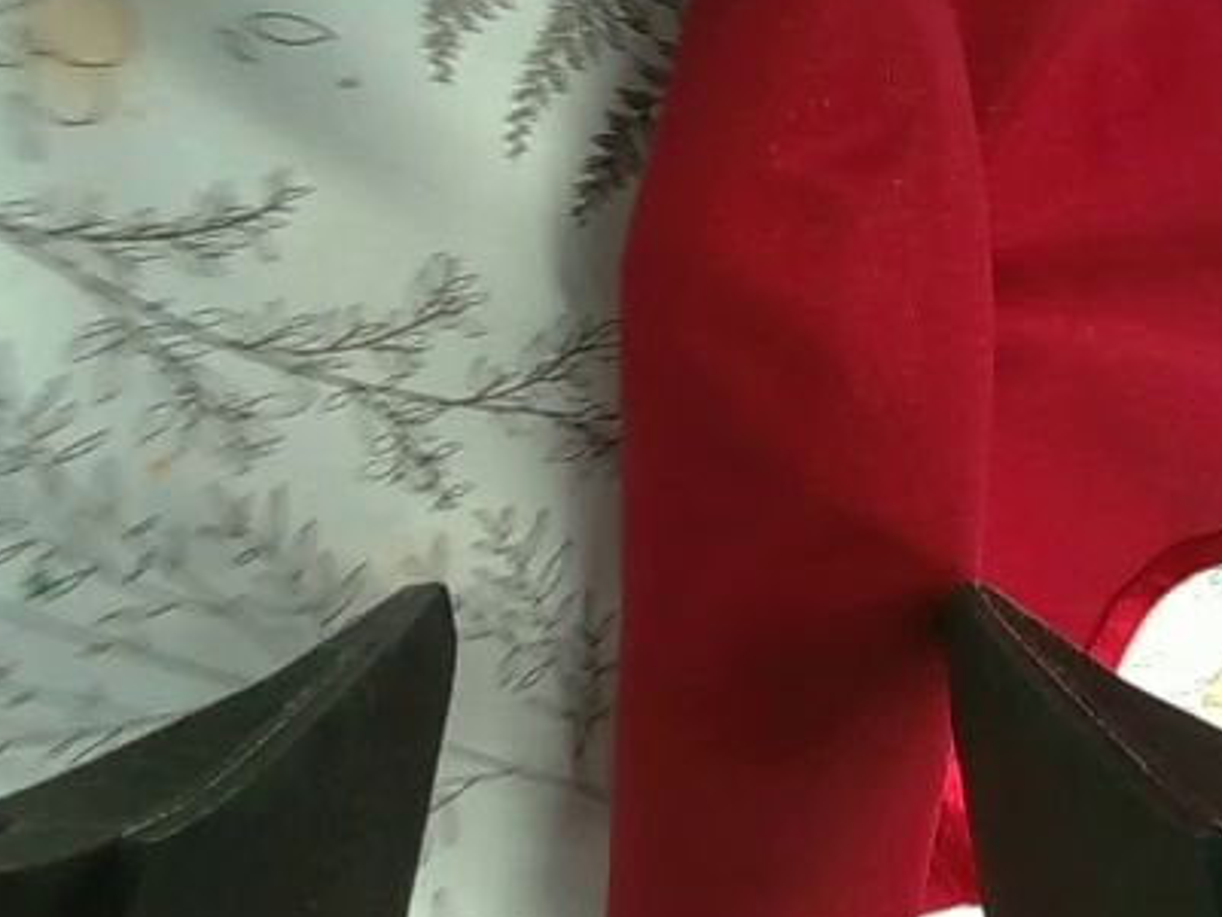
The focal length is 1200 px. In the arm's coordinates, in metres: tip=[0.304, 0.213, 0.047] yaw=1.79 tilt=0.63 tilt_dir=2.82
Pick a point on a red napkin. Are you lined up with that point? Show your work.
Red napkin: pixel (1055, 248)
Spot straight below the gripper: (680, 594)
Gap right in the image: about 0.071 m
Gap up in the image: about 0.037 m
Image right, in the arm's axes = (cos(yaw), sin(yaw)) = (cos(1.79), sin(1.79)) = (-0.217, 0.976)
Image up, in the arm's axes = (-sin(yaw), cos(yaw)) = (-0.976, -0.217)
Move = gap right * image right + gap up * image up = 0.071 * (-0.217, 0.976) + 0.037 * (-0.976, -0.217) = (-0.052, 0.061) m
New position = tip + move = (0.304, 0.213) + (-0.052, 0.061) = (0.252, 0.274) m
Distance to move = sqrt((-0.052)^2 + 0.061^2) = 0.080 m
Lined up (within 0.02 m)? 0.080 >= 0.02, so no
